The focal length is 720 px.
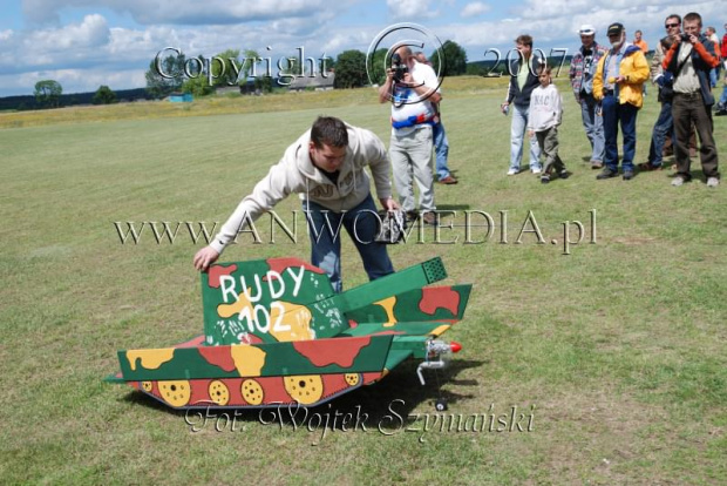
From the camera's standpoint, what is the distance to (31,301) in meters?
8.47

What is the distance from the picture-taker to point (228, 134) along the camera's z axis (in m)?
32.8

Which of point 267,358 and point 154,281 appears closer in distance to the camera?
point 267,358

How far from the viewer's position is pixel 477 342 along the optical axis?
239 inches

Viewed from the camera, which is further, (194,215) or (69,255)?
(194,215)

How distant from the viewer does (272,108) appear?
57562 millimetres

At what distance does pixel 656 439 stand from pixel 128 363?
3.62 meters

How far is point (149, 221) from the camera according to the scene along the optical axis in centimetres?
1306

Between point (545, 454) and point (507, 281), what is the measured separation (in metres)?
3.61

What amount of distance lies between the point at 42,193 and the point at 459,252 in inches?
491

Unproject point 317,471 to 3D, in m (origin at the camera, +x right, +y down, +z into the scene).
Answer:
(-0.28, 1.35, 4.29)

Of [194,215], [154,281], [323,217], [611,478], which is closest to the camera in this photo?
[611,478]

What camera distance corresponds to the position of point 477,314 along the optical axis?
6773 millimetres

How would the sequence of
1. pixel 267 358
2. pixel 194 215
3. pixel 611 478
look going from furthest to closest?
pixel 194 215 → pixel 267 358 → pixel 611 478

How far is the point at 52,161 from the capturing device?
25.9 metres

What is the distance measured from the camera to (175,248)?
1067cm

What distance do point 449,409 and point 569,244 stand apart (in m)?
4.64

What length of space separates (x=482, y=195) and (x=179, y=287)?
5971 mm

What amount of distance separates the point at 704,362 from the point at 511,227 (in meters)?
5.01

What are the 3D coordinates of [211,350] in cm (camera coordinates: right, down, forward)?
(-105, 74, 498)

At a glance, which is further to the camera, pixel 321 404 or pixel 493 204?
pixel 493 204

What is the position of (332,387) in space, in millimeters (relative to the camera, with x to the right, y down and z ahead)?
(-200, 934, 4652)

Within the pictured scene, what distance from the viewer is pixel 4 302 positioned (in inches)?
335
